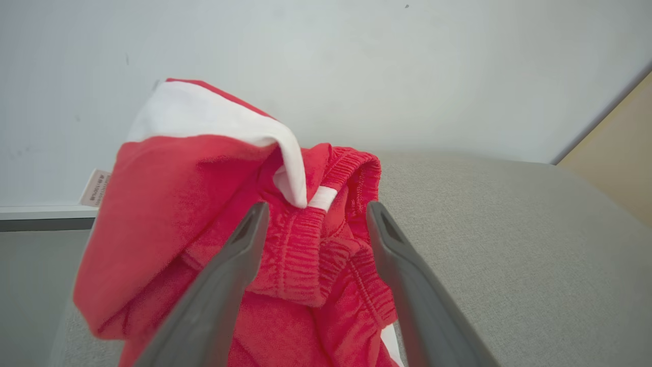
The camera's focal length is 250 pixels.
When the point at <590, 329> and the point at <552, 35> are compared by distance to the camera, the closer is the point at <590, 329>.
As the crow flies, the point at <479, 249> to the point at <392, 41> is 33.6 cm.
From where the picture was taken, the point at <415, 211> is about 26.6 cm away.
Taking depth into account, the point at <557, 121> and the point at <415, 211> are 61.5 cm apart.
